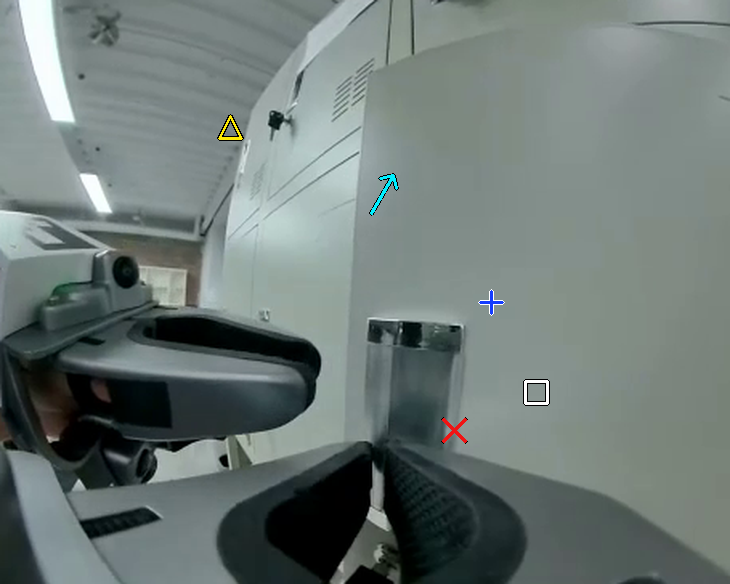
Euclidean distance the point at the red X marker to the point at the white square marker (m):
0.054
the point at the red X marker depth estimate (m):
0.125
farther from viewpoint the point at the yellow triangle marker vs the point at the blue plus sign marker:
point at the yellow triangle marker
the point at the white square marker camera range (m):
0.097
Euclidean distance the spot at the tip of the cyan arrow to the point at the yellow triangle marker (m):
2.852
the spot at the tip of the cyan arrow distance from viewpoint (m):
0.186
